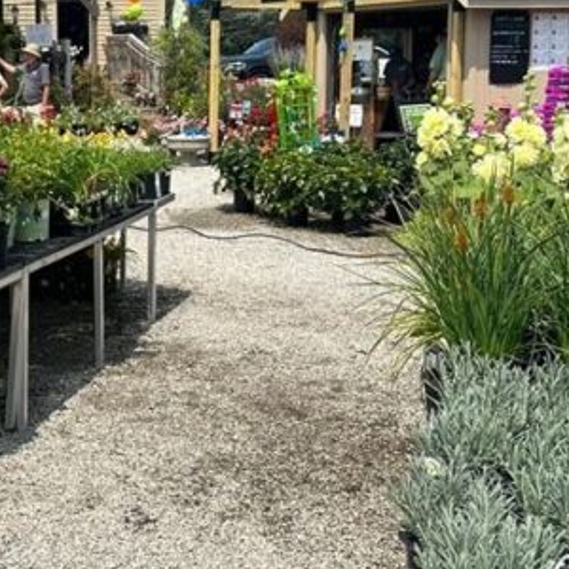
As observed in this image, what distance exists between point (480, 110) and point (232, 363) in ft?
31.7

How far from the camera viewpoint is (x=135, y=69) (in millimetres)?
25189

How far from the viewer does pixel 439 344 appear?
12.4ft

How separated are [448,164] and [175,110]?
1573 cm

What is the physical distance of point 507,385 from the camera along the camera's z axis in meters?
2.95

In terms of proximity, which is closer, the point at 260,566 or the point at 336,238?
the point at 260,566

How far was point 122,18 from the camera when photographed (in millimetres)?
28819

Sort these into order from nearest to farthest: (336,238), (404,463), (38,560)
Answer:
(38,560) → (404,463) → (336,238)

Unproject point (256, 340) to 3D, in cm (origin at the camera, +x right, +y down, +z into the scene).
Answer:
(-15, 30, 632)

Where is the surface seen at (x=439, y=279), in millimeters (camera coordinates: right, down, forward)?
(483, -16, 3731)

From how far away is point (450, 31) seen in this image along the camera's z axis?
48.6 feet

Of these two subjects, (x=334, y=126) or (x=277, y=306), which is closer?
(x=277, y=306)

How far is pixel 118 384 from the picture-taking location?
214 inches

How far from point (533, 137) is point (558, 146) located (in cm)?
10

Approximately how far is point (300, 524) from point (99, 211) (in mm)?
2390

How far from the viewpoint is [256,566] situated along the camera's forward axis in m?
3.51

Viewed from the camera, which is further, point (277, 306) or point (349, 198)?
point (349, 198)

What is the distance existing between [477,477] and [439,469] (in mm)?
117

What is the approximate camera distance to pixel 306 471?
4.33 m

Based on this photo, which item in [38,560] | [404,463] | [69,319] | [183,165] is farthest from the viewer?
[183,165]

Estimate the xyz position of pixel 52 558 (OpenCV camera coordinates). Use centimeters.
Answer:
(-70, 82, 351)

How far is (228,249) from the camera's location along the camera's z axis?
9.18m

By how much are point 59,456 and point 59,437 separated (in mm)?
238
